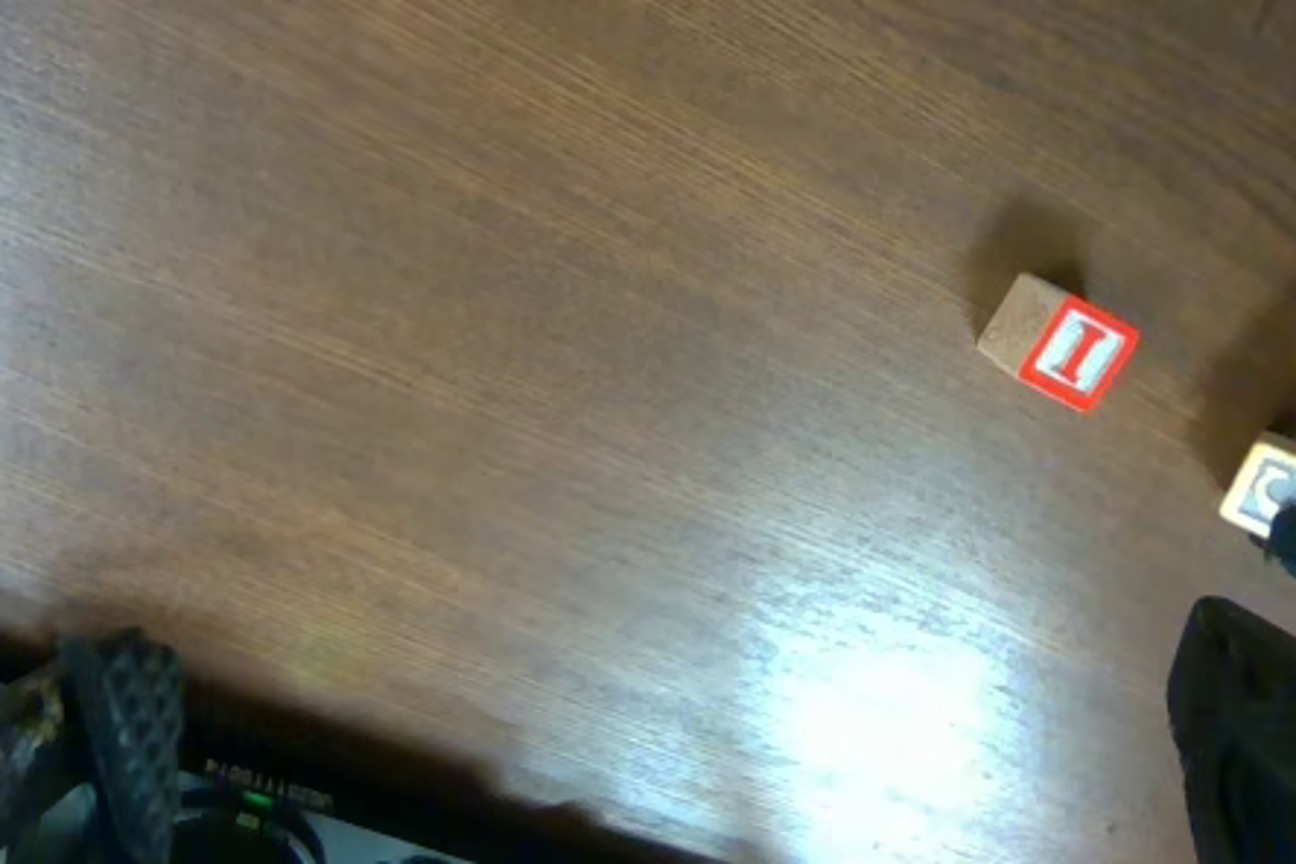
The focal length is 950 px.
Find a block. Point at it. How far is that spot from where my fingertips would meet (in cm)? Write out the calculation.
Where the fingertips would meet: at (636, 676), depth ≈ 9.5 cm
Block: at (1058, 340), depth ≈ 29.3 cm
Ahead = object depth − fingertip depth = 29.3 − 9.5 = 19.8 cm
Right of the fingertips ≈ 12.8 cm
Down from the fingertips ≈ -3.4 cm
Distance = √(ahead² + right² + down²) = √(19.8² + 12.8² + (-3.4)²) = 23.8 cm
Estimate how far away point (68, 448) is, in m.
0.304
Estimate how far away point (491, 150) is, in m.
0.287
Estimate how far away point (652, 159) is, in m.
0.293
